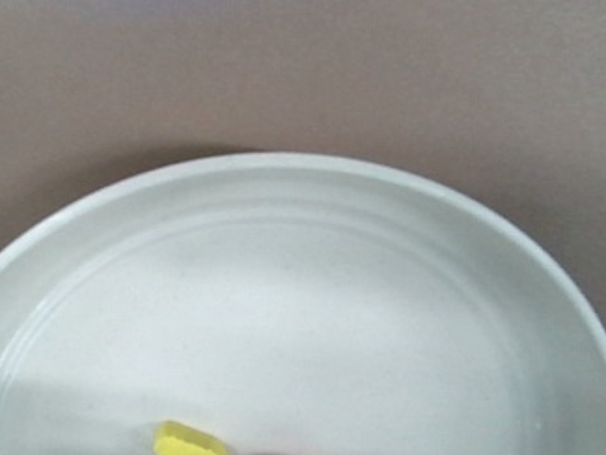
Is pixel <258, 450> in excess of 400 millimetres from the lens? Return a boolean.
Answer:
False
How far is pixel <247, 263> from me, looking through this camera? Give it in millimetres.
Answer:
187 millimetres
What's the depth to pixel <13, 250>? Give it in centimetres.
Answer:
15.9 centimetres
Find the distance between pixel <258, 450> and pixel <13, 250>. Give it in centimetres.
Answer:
9.1 centimetres
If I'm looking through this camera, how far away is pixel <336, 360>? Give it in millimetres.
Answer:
199 millimetres
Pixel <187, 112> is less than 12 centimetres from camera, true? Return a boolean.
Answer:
False
